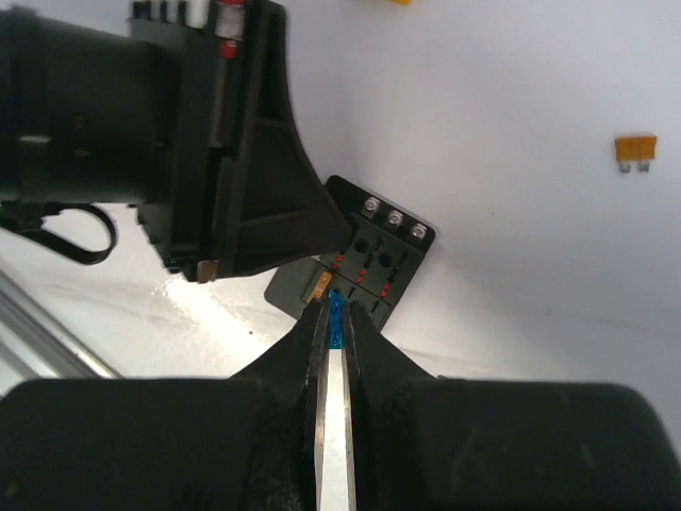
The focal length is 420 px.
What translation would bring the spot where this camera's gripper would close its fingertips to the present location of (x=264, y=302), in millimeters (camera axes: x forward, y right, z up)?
(105, -42, -9)

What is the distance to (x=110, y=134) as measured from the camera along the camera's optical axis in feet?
0.403

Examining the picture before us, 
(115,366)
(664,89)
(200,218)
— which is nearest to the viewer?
(200,218)

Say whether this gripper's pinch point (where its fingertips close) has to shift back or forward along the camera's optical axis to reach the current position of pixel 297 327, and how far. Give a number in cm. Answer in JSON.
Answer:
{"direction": "back", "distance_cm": 3.7}

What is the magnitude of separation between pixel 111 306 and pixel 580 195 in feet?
0.957

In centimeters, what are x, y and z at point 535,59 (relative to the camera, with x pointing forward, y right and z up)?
(22.9, 10.6, 11.0)

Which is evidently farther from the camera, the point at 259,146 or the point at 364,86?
the point at 364,86

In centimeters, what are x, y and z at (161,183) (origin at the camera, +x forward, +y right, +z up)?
(14.0, -6.2, 2.5)

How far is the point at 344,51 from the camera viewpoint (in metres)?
0.244

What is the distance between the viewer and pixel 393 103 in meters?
0.241

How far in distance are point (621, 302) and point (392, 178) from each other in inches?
5.67

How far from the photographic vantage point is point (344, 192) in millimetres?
241

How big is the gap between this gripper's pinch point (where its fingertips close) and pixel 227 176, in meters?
0.058

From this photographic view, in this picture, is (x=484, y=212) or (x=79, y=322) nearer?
(x=484, y=212)

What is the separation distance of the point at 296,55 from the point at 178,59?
0.464 ft

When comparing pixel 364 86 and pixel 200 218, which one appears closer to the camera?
pixel 200 218

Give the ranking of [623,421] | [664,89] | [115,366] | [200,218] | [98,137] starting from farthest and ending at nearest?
[115,366], [664,89], [200,218], [98,137], [623,421]

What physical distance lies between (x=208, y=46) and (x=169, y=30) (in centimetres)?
1.7

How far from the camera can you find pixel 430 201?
23.9cm

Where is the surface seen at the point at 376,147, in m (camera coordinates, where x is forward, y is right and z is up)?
(0.243, 0.019, 0.064)

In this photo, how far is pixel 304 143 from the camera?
249 millimetres

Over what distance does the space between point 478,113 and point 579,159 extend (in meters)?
0.061

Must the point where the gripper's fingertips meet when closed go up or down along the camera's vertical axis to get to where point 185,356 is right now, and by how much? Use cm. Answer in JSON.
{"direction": "down", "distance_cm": 4.4}

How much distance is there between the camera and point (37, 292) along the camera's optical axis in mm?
279

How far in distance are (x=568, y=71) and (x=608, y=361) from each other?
0.528 feet

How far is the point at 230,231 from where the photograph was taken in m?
0.152

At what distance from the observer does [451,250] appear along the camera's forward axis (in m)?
0.238
